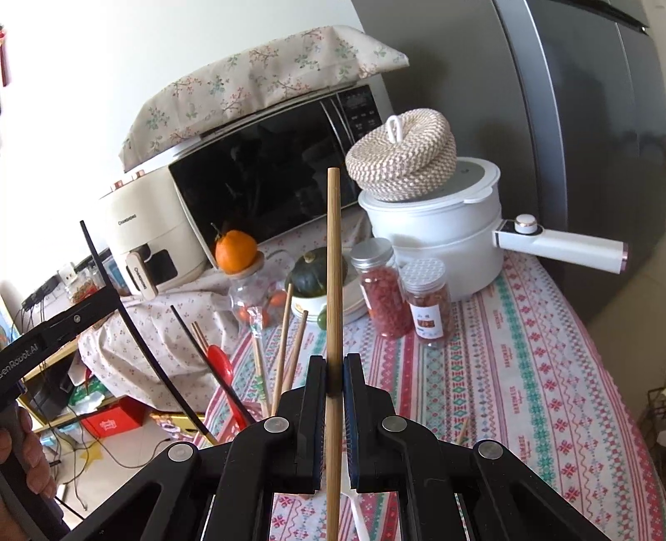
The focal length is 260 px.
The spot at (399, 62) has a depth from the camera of 48.9 cm.
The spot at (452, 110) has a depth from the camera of 59.9 cm.
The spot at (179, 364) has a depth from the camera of 69.5 cm.
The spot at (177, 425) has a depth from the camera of 71.7 cm.
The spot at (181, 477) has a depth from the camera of 5.4 cm.
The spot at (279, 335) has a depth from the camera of 56.5 cm.
